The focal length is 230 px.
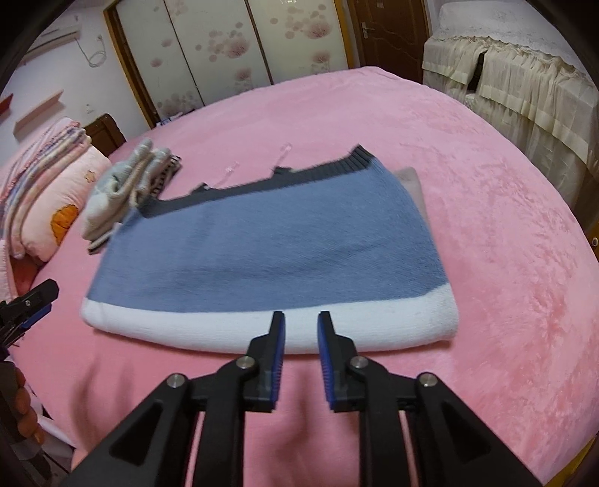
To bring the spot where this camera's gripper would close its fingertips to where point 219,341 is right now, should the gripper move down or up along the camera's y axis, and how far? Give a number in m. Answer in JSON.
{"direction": "down", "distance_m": 0.031}

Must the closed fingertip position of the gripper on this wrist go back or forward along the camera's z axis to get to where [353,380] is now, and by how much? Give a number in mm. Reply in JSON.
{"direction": "back", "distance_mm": 59}

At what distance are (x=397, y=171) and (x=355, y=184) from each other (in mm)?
65

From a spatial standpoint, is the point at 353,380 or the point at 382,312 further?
the point at 382,312

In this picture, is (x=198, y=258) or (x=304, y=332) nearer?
(x=304, y=332)

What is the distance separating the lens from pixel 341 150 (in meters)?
0.334

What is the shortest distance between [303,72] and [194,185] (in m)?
1.876

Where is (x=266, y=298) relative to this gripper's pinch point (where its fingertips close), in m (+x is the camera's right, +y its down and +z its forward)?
(-0.029, -0.003, 0.056)

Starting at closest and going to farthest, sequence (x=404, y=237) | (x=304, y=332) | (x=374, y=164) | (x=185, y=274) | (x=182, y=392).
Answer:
(x=182, y=392), (x=304, y=332), (x=404, y=237), (x=185, y=274), (x=374, y=164)

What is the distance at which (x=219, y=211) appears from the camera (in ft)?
0.906

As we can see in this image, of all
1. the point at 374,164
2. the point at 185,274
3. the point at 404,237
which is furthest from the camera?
the point at 374,164

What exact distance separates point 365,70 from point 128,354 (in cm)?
146.6

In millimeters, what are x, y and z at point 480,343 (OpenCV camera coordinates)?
(145, 69, 131)

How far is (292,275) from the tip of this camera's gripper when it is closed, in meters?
0.068

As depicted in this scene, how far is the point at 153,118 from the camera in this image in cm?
176.3

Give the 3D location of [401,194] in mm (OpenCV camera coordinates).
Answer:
(102, -63, 209)

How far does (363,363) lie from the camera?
0.245ft

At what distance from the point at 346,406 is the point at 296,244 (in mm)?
162

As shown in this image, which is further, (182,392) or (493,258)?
(493,258)

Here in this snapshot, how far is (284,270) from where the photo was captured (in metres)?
0.199

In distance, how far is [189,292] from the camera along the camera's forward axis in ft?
0.666

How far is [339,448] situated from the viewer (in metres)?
0.113

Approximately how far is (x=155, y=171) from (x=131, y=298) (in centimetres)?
34.6

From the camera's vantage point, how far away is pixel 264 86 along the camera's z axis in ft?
5.352

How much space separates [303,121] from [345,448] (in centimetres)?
57.0

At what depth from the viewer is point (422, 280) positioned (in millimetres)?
160

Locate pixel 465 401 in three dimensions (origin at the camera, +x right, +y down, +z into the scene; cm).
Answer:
(12.2, 10.6, 11.0)
